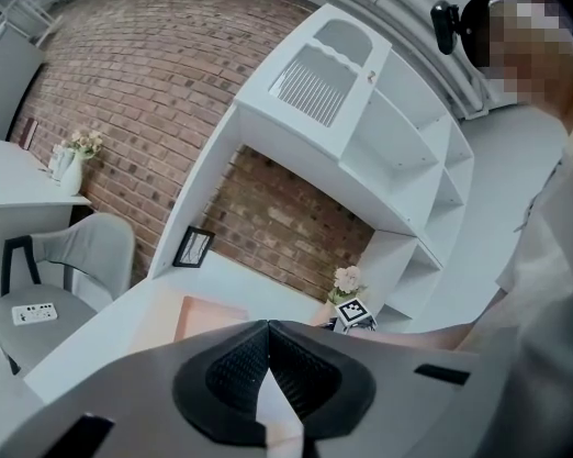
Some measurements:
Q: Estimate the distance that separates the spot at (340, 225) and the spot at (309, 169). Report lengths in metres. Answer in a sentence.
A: The distance is about 0.357 m.
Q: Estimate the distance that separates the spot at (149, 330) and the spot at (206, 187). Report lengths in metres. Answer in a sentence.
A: The distance is about 0.419 m.
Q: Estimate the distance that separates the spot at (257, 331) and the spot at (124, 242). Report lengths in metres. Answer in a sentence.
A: The distance is about 0.687 m.
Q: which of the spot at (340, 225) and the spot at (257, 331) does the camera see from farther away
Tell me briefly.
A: The spot at (340, 225), I'd say.
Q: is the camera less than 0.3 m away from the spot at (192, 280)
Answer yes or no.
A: no
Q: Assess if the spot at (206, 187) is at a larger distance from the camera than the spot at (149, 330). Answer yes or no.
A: yes
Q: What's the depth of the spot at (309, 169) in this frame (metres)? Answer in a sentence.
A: It's about 0.544 m away.
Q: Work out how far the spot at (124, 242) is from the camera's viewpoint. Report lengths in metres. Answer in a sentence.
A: Its depth is about 0.449 m.
